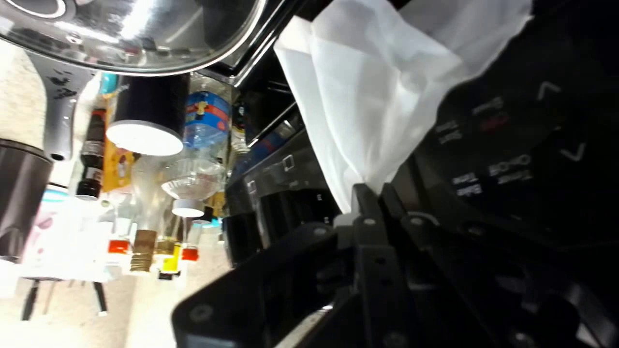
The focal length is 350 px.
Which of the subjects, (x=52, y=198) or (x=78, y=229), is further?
(x=52, y=198)

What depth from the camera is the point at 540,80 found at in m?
0.15

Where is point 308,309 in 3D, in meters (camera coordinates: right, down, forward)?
(-0.001, 0.046, 0.120)

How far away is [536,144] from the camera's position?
154 millimetres

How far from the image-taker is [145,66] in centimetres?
34.3

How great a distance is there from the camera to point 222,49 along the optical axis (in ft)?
1.06

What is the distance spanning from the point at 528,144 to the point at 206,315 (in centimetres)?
14.8

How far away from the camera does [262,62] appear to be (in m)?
0.43

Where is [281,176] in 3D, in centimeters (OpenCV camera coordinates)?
(-2.7, 0.1, 31.7)

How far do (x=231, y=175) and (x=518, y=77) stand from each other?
1.053ft

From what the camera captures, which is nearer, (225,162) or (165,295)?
(225,162)

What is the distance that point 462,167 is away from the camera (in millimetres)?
182

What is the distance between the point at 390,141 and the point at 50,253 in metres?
1.24

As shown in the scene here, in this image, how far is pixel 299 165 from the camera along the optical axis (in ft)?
0.97

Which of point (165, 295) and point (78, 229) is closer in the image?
point (78, 229)

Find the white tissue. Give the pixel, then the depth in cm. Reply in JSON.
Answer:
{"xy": [372, 82], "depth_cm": 17.1}

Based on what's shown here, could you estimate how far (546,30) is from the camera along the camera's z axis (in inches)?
5.85

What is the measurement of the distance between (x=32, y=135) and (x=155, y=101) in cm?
47.1
